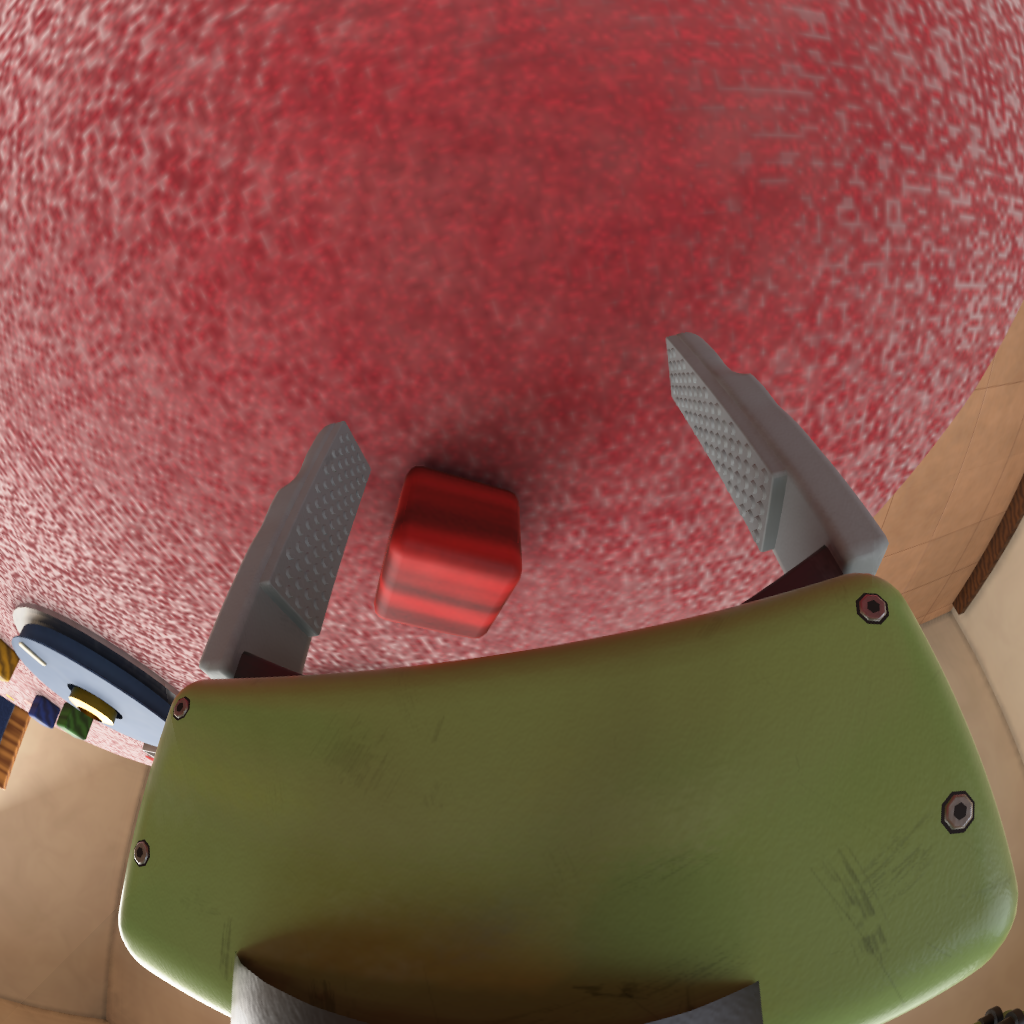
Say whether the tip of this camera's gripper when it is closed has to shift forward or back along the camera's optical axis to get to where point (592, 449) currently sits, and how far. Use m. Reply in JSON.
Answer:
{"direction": "forward", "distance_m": 0.045}

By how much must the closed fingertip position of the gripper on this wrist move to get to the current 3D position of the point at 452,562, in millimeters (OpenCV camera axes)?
(-19, 51, 16)

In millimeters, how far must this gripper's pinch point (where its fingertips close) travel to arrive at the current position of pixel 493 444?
43

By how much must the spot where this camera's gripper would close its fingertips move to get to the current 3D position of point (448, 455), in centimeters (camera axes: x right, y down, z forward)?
(-2.4, 1.1, 4.5)

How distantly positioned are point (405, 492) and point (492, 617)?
60 mm

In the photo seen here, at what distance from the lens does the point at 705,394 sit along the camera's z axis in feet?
0.336

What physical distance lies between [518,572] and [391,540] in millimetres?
47

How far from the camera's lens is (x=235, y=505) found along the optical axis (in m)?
0.202

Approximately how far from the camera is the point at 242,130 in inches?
3.76

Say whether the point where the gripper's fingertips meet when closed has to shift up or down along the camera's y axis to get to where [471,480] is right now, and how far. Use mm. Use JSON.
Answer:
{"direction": "down", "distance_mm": 21}

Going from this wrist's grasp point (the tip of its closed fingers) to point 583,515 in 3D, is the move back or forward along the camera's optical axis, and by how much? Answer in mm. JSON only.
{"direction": "forward", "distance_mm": 69}

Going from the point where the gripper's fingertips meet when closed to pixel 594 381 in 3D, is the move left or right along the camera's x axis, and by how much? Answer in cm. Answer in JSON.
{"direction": "right", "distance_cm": 3.3}

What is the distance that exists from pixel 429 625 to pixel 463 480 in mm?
61

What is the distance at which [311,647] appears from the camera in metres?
0.289

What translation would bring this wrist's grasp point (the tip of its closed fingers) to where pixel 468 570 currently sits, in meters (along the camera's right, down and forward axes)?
(-0.014, 0.054, 0.018)

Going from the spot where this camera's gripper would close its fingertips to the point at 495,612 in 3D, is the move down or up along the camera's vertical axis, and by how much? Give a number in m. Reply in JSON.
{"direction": "down", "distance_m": 0.073}

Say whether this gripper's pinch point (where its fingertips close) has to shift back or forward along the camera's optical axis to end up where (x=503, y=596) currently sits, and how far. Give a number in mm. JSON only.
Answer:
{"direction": "forward", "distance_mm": 29}

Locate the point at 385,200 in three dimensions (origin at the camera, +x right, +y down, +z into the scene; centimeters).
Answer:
(-4.0, -9.9, 12.0)

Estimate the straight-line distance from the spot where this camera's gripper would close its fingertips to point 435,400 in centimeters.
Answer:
4.0

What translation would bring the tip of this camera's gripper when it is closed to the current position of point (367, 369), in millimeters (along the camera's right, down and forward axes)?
(-52, -19, 18)
